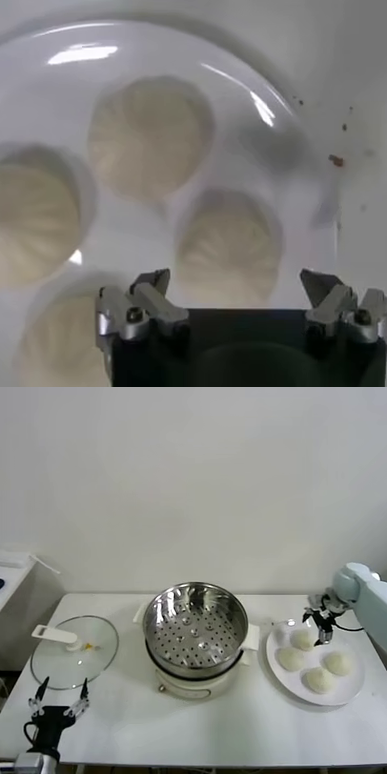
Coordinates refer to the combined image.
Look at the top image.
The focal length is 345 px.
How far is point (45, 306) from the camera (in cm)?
25.4
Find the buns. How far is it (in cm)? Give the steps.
Location: (149, 135)
Endpoints: (109, 184), (189, 84)
Size in the image = √((189 − 109)² + (184 − 84)²) = 128 px
Physical size ≈ 9.5 cm
Depth = focal length × physical size / size in the image = 345 × 9.5 / 128 = 25.6 cm
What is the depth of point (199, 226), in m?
0.271
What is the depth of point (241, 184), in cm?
27.5
